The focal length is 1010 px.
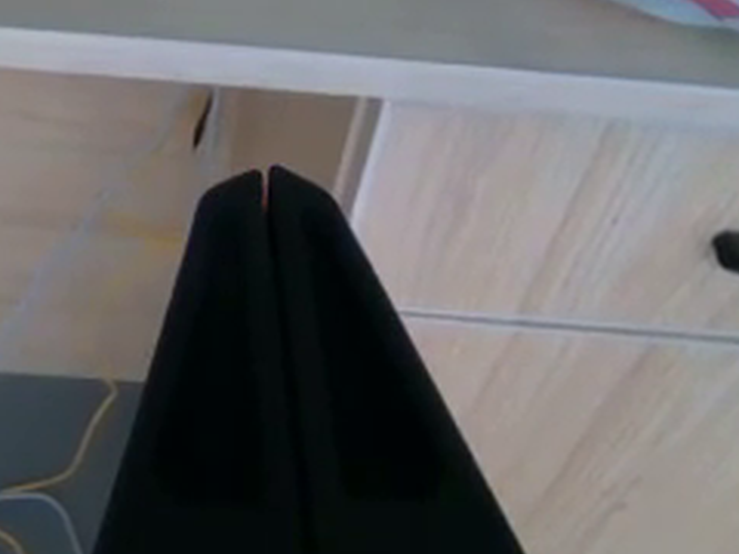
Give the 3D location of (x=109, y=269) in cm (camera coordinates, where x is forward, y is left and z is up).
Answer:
(120.4, 31.3, 0.7)

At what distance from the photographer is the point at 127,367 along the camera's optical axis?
1364 millimetres

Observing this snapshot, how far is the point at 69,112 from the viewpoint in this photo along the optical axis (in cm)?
100.9

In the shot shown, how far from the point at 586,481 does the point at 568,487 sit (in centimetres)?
1.1

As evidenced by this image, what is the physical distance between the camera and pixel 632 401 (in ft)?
1.88

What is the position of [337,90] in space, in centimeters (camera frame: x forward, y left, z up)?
(38.3, 1.2, 6.9)

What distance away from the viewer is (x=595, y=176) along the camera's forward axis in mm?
459

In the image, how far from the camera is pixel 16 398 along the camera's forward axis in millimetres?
1314

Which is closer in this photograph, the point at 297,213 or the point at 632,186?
the point at 297,213

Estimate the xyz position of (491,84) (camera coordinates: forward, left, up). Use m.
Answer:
(0.395, -0.045, 0.072)

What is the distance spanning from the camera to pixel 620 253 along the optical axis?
495 mm

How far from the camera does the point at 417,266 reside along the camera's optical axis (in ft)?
1.61

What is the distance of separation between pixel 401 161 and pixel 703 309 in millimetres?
181

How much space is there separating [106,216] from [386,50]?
0.81 m

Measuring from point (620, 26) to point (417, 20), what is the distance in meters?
0.09

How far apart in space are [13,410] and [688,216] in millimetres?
1046

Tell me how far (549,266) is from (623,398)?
0.372 feet

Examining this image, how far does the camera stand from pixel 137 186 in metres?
1.10

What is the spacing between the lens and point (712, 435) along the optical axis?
607 mm
